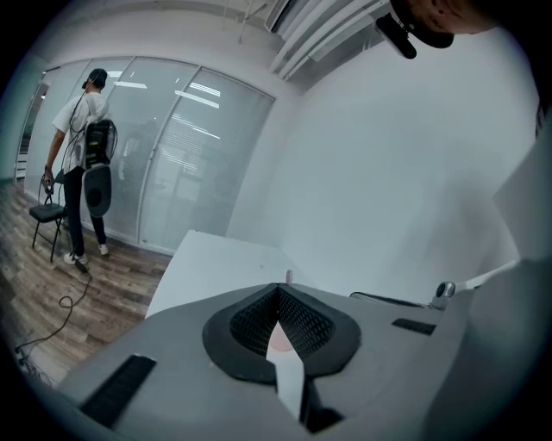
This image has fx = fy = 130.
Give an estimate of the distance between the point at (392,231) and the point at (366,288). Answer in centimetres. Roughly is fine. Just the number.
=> 23
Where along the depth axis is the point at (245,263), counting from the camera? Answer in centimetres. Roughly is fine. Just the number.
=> 56
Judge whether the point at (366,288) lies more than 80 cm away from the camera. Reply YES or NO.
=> NO
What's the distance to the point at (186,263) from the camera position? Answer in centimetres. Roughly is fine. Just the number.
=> 39
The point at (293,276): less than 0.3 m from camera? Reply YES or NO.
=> NO
